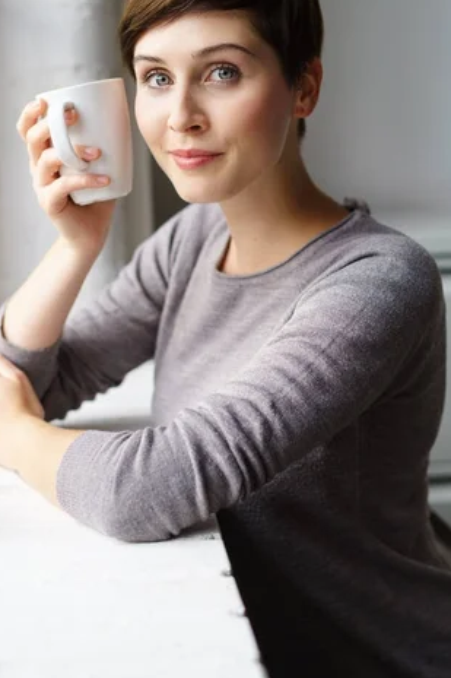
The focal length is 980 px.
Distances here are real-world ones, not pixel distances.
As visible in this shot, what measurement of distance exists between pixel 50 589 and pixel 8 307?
446mm

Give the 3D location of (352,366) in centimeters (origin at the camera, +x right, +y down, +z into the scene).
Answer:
(10, 2, 79)

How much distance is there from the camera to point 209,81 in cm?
85

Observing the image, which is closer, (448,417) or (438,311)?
(438,311)

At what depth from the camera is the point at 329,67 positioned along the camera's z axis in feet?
5.88

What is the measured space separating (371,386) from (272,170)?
0.25 metres

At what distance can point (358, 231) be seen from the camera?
3.06 feet

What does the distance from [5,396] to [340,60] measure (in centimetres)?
109

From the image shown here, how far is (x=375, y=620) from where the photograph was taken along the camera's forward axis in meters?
0.94

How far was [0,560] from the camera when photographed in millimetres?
757

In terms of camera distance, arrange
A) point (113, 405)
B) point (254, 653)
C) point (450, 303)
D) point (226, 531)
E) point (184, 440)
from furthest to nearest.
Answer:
point (450, 303)
point (113, 405)
point (226, 531)
point (184, 440)
point (254, 653)

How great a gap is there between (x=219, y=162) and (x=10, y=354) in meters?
0.33

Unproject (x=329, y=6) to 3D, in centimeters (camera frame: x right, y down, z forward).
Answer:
(19, -60, 177)

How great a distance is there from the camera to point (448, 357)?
5.20 ft

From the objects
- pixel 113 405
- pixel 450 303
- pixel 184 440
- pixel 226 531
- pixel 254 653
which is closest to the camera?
pixel 254 653

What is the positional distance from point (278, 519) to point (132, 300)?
37cm

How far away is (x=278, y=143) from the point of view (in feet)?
2.93

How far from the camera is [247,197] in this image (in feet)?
3.15

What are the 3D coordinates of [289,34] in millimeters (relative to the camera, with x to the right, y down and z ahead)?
(57, -272, 877)

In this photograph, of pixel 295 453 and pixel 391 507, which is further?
pixel 391 507

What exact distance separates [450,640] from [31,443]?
46 centimetres

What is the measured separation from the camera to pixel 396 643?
0.95 metres

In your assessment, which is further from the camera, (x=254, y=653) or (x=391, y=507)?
(x=391, y=507)
